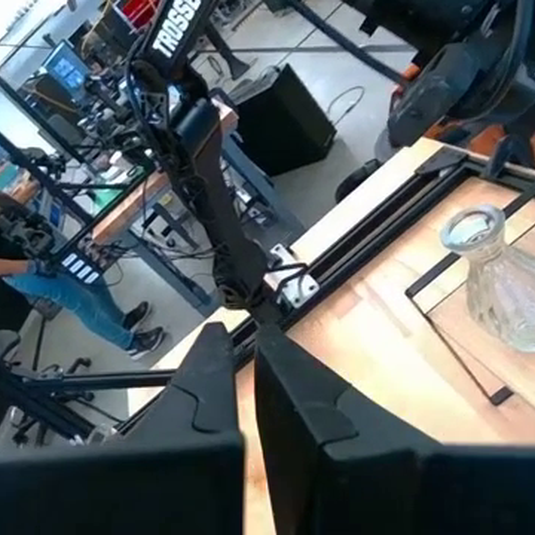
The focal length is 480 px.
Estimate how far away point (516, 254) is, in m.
0.302
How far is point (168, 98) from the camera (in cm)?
48.9
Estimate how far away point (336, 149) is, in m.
2.800
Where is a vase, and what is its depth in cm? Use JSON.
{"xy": [519, 290], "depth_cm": 29.9}
